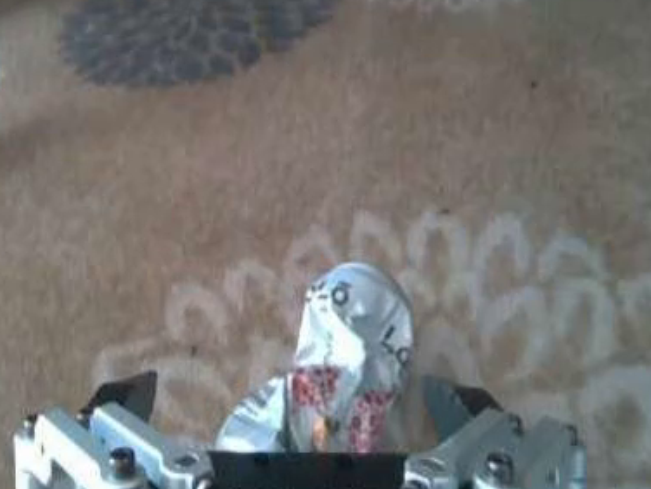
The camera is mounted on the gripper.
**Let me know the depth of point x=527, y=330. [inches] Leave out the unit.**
13.4

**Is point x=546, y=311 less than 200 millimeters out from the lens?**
no

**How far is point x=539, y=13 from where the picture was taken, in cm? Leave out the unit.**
60.4

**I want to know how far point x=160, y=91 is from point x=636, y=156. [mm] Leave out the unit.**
418

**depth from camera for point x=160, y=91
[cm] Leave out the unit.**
55.6

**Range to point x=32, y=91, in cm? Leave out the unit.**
57.8

